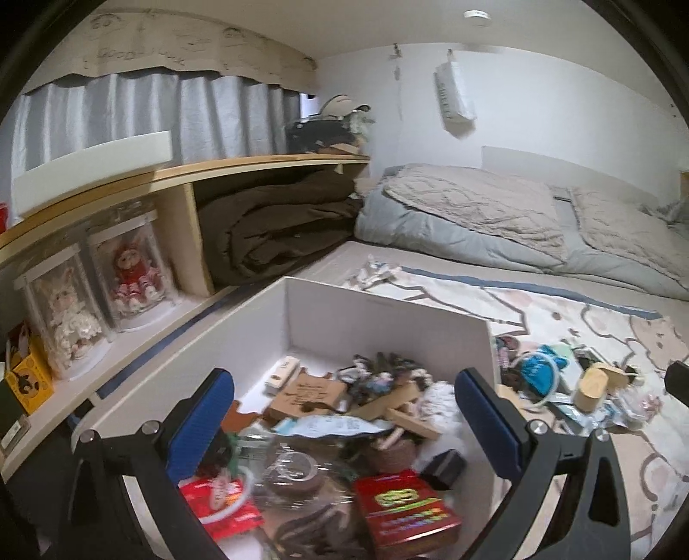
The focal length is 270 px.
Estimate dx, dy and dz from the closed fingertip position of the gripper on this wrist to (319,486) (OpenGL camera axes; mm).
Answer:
(-16, -109, -31)

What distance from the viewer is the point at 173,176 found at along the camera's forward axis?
0.377 metres

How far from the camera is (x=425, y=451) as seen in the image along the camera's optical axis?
0.647 ft

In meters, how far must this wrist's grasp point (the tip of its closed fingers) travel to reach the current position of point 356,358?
0.175

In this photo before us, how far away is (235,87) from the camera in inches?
27.88

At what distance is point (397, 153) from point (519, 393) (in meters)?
1.187

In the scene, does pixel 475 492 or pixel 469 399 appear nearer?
pixel 469 399

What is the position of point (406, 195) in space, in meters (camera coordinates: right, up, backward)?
(0.215, 0.336, -0.823)

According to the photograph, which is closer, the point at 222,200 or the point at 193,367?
the point at 193,367

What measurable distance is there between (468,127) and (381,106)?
0.435 m

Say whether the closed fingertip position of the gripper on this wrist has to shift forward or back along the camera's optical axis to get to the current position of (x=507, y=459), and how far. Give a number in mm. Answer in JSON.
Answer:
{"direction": "back", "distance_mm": 72}

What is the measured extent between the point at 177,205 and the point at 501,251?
890 millimetres

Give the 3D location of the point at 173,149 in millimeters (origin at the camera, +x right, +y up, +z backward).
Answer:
(-528, 461, -613)

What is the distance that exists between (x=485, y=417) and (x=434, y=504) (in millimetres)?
115

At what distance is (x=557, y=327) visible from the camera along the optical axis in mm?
401

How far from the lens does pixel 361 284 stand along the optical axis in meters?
0.555

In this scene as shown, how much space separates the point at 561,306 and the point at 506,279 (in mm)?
228

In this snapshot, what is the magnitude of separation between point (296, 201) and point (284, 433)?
1.793 ft

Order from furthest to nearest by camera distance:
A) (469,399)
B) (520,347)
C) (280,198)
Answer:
(280,198) > (520,347) > (469,399)

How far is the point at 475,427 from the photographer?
3.30 inches

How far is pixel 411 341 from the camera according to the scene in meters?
0.311

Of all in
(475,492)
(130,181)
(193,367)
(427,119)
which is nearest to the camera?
(475,492)

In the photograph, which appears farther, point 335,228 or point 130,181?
point 335,228

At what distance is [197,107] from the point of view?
621 mm

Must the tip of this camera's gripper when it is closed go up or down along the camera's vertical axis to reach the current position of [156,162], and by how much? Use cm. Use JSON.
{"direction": "up", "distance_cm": 23.3}

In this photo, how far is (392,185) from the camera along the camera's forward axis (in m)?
0.851

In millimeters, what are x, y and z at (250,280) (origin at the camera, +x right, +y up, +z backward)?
(-185, 32, -516)
